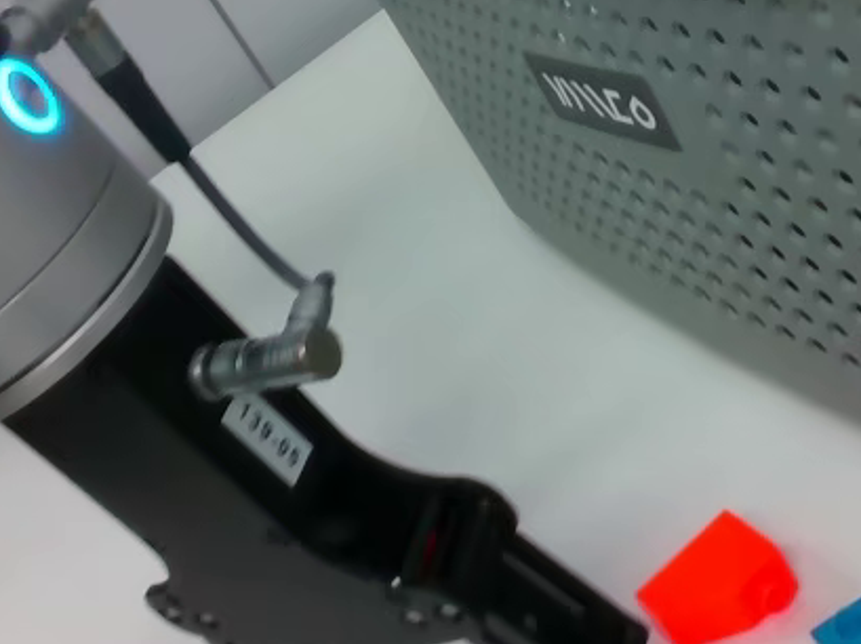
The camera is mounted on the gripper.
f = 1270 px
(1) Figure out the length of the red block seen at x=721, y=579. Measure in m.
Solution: 0.033 metres.
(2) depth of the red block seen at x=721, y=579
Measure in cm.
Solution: 29.3 centimetres.
